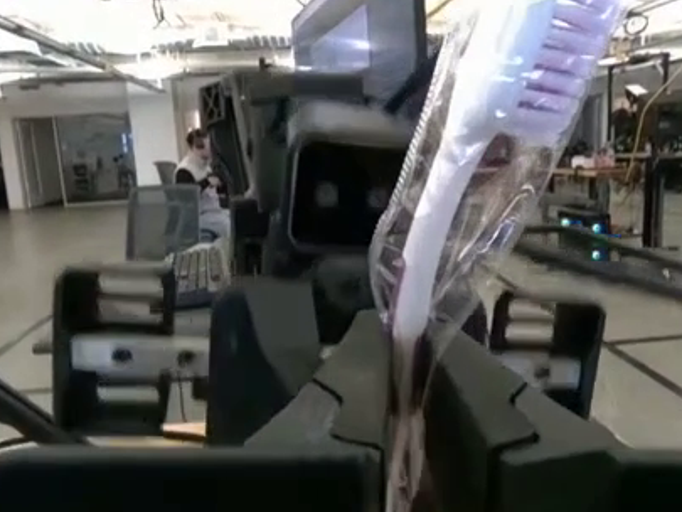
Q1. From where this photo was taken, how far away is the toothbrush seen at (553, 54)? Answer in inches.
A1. 2.9 inches.

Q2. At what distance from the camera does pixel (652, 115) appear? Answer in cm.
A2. 426.1 centimeters.

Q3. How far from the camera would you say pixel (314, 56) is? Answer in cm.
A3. 119.3 centimeters.

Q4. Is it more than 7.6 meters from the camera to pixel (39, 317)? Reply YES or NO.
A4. NO.

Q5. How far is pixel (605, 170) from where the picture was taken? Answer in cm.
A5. 468.4 centimeters.

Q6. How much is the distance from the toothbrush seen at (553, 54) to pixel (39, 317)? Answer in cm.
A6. 443.8 centimeters.

